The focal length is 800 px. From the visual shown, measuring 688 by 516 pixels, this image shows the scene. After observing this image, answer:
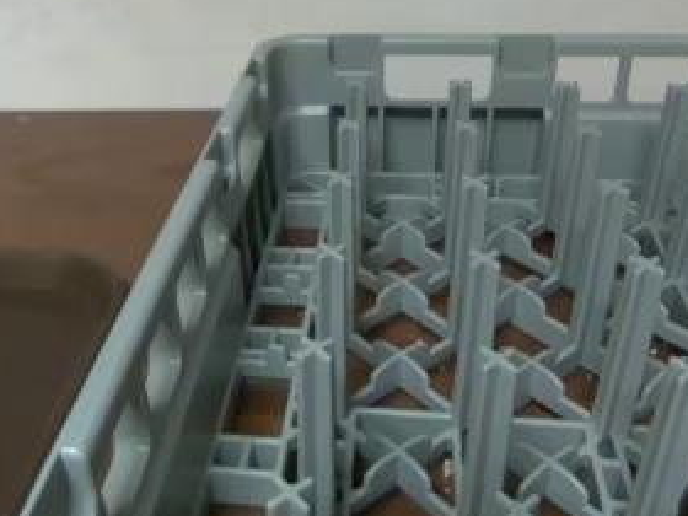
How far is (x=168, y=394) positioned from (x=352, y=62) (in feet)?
0.827

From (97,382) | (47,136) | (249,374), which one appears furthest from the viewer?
(47,136)

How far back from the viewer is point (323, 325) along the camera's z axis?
287mm

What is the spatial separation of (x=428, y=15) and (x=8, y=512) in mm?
422

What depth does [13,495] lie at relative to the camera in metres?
0.298

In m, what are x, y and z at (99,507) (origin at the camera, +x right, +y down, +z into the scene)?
(-0.062, 0.063, 0.199)

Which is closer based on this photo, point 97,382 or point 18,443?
point 97,382

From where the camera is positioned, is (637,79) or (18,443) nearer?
(18,443)

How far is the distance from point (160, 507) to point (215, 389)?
0.068m

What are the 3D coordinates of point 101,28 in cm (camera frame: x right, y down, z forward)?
(-17.9, -17.0, 57.1)

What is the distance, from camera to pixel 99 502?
199 millimetres

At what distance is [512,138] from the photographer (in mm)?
455

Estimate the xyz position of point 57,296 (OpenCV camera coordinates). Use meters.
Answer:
(-0.149, 0.020, 0.406)

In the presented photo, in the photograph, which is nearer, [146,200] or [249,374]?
[249,374]

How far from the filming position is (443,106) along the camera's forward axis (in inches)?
17.83

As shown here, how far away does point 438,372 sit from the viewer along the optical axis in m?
0.355

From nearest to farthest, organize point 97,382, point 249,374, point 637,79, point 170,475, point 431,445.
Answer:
point 97,382, point 170,475, point 431,445, point 249,374, point 637,79

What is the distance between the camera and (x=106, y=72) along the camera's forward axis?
0.589 metres

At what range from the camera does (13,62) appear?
58.7cm

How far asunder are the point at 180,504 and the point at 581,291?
0.188 metres

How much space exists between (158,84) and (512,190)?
11.26 inches

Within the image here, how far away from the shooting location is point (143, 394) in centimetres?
23.5

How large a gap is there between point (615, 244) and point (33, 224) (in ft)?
1.071
